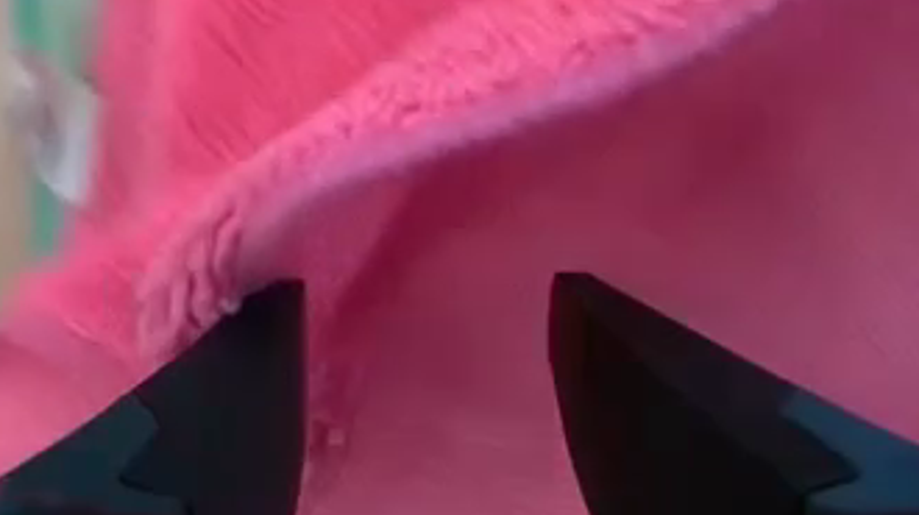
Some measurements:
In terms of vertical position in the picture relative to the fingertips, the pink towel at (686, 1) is further up.
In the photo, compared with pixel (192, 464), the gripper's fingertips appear higher.
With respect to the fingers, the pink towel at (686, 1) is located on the right.
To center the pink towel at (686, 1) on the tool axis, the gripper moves 0.033 m to the right and 0.036 m up.
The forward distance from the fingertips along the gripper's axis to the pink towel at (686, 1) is 0.015 m.
